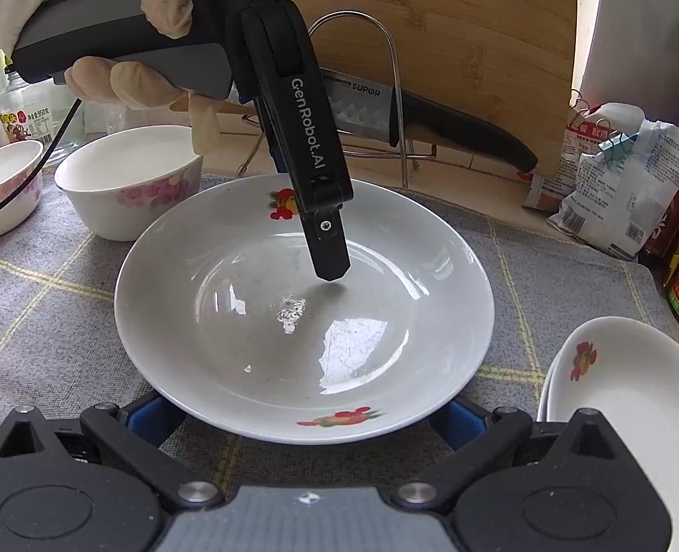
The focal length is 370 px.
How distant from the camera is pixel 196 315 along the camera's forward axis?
16.4cm

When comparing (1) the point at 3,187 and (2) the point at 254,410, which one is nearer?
(2) the point at 254,410

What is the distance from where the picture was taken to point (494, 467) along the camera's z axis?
6.7 cm

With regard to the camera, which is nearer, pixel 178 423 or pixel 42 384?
pixel 178 423

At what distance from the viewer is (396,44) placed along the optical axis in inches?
10.44

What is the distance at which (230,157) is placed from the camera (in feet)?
1.110

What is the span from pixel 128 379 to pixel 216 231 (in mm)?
89

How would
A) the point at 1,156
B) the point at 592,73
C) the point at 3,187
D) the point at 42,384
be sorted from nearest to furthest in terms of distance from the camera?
1. the point at 42,384
2. the point at 3,187
3. the point at 1,156
4. the point at 592,73

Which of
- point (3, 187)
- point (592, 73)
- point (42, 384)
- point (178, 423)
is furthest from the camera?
point (592, 73)

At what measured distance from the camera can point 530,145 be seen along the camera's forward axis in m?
0.285

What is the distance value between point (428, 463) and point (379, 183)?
0.243 m

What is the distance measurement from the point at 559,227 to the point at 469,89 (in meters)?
0.166

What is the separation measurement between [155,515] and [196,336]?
4.60 inches

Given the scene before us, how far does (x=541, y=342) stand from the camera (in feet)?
0.678

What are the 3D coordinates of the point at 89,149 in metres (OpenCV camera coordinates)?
(-0.188, -0.101, 0.229)

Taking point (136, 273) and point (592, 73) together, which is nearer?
point (136, 273)

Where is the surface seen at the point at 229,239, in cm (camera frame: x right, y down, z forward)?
(-5.9, -2.0, 19.6)

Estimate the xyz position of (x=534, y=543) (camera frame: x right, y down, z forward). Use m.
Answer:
(0.030, 0.038, 0.038)

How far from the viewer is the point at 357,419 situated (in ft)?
0.392

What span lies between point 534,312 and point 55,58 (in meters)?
0.313

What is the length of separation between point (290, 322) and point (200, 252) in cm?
6.1

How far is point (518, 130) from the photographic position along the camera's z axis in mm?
282

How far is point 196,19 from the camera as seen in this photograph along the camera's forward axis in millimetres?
132
